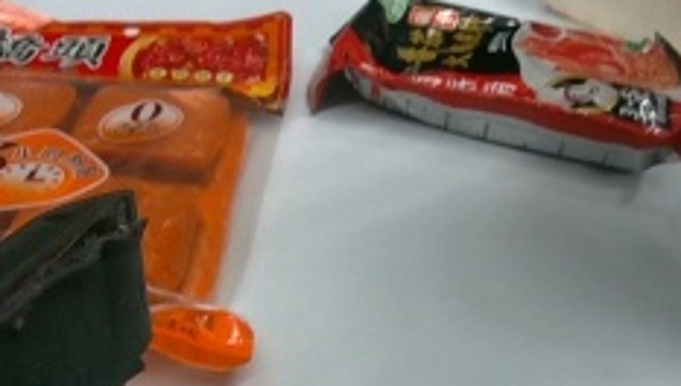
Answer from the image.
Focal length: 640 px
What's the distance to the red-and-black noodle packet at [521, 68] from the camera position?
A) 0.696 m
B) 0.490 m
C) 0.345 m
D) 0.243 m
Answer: C) 0.345 m
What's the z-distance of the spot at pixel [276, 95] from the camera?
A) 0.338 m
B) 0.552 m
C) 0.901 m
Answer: A) 0.338 m
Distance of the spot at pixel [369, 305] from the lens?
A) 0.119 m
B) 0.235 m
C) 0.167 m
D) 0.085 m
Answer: B) 0.235 m
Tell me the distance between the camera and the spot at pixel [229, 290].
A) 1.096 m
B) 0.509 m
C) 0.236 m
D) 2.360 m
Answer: C) 0.236 m
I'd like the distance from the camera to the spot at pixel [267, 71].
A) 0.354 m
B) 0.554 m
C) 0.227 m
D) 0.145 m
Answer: A) 0.354 m
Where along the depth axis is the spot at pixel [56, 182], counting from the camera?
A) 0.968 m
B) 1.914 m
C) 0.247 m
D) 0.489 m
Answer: C) 0.247 m
